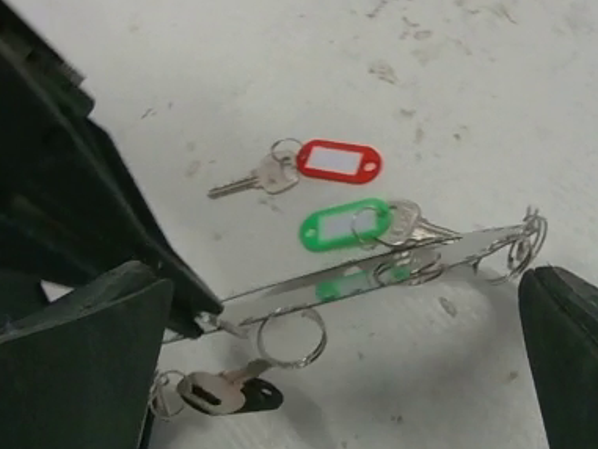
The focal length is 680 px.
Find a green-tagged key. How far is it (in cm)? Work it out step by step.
Pixel: (347, 225)
Edges: (300, 238), (389, 214)
Span in pixels = √((389 − 300)² + (238 − 214)²) = 92 px
Physical span ≈ 4.8 cm
Distance from the camera = focal length × physical span ÷ span in pixels = 680 × 4.8 ÷ 92 = 35.5 cm
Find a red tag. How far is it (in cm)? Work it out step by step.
Pixel: (338, 162)
Edges: (295, 155), (381, 168)
Span in pixels = √((381 − 295)² + (168 − 155)²) = 87 px
Physical span ≈ 4.9 cm
Distance from the camera = focal length × physical span ÷ span in pixels = 680 × 4.9 ÷ 87 = 38.3 cm
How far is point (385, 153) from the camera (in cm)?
36.2
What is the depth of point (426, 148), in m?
0.356
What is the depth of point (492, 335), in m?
0.299
